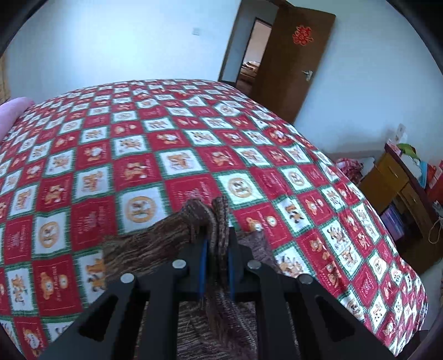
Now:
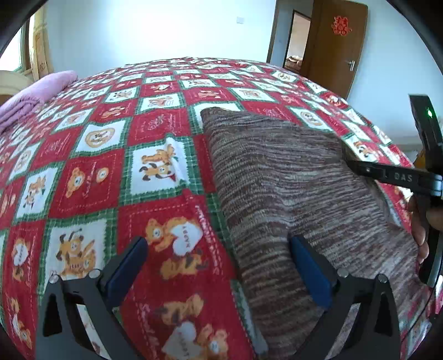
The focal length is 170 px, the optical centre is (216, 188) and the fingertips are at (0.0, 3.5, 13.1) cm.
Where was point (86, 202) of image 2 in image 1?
[62, 305]
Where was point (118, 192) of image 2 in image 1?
[80, 300]
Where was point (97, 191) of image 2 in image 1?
[66, 297]
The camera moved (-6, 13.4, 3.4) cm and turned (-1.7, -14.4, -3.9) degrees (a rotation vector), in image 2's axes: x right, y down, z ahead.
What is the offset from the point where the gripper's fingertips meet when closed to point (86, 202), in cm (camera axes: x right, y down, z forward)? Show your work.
In image 1: (62, 305)
Lens distortion: too large to triangulate
Depth by eye ≈ 13.7 cm
Right of the camera ≈ -13.4 cm
Down from the camera ≈ 1.4 cm
Offset = (right, down, depth) - fingertips = (-13.4, 1.4, 13.7) - (0.0, 3.5, 13.1) = (-13.4, -2.1, 0.6) cm
Is that point where the fingertips would close? no
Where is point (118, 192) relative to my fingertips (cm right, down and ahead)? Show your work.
In image 1: (80, 300)
Lens distortion: too large to triangulate
Depth by eye ≈ 14.9 cm
Right of the camera ≈ -9.8 cm
Down from the camera ≈ 0.4 cm
Offset = (right, down, depth) - fingertips = (-9.8, 0.4, 14.9) - (0.0, 3.5, 13.1) = (-9.8, -3.1, 1.8) cm
Is that point where the fingertips would close? no
